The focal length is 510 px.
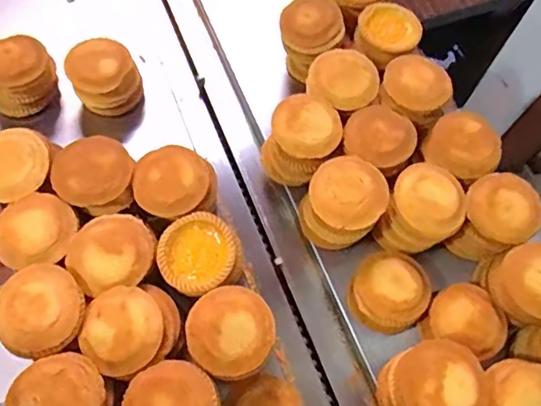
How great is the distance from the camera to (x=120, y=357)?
0.41 metres

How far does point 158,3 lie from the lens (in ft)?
2.56

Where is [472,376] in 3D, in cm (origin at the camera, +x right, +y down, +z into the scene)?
(16.5, 14.2, 42.1)

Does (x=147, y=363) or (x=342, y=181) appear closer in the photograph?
(x=147, y=363)

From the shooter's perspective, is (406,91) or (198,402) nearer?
(198,402)

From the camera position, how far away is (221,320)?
0.43m

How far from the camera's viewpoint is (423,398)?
0.41 metres

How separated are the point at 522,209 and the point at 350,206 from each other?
16.3cm

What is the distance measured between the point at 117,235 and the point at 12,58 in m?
0.25

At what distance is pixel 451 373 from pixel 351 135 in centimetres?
24.2

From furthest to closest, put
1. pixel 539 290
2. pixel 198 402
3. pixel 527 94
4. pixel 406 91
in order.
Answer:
1. pixel 527 94
2. pixel 406 91
3. pixel 539 290
4. pixel 198 402

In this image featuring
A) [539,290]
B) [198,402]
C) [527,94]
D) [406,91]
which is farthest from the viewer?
[527,94]

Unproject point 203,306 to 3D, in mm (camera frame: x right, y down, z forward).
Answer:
(-56, 88, 435)

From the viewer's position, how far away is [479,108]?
1.40 meters

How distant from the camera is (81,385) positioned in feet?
1.32

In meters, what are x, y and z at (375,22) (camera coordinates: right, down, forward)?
(0.119, -0.205, 0.585)

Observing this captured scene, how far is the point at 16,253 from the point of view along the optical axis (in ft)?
1.48

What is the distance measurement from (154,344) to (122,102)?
28.8 cm

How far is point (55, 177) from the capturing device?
1.553 feet

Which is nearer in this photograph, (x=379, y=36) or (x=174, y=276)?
(x=174, y=276)

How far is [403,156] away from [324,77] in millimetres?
121

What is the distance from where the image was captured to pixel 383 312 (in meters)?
0.48

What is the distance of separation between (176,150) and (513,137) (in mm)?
1154
